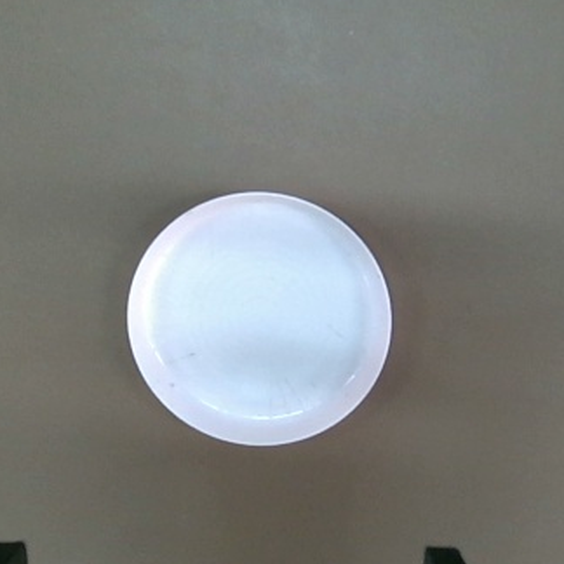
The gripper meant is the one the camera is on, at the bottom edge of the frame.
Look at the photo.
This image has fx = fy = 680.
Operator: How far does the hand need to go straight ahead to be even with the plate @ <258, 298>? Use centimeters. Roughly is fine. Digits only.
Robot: 32
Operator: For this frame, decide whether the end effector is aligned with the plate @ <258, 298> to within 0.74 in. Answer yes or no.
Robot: No
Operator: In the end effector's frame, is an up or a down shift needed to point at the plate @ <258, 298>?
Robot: up
